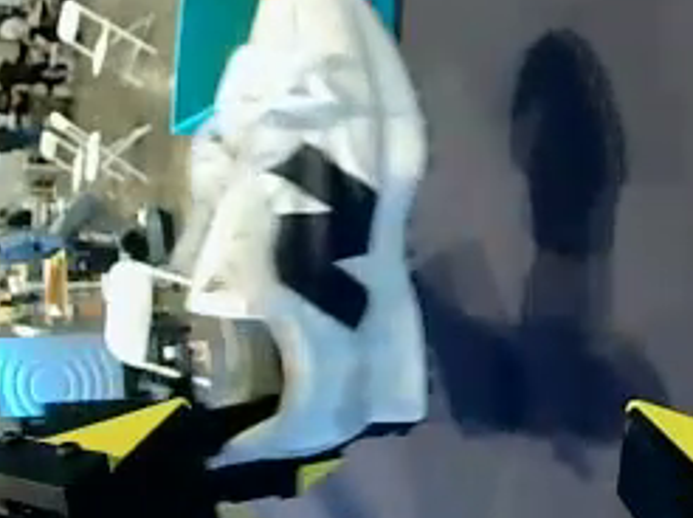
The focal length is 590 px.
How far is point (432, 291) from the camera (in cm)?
59.2
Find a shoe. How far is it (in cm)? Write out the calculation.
Position in the image: (311, 150)
Edge pixels: (198, 218), (407, 218)
Size in the image = 407 - 198 = 209 px
Physical size ~ 11.3 cm
Distance = focal length * physical size / size in the image = 590 * 11.3 / 209 = 31.9 cm
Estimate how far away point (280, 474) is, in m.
0.320
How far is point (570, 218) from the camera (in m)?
0.468
